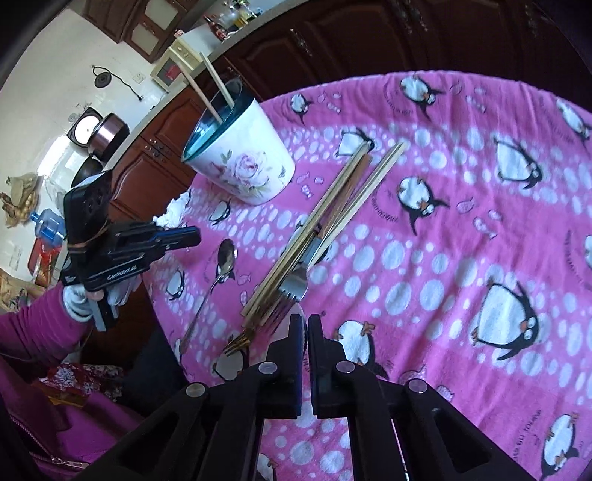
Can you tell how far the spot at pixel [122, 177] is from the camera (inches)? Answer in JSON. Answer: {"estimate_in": 35.5}
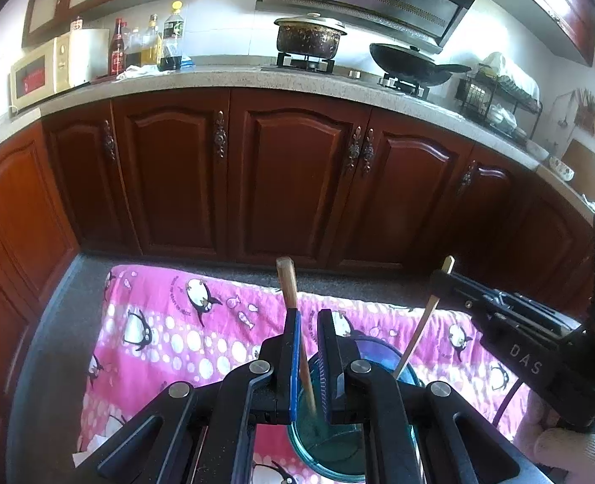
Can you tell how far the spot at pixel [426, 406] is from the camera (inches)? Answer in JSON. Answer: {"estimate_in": 2.3}
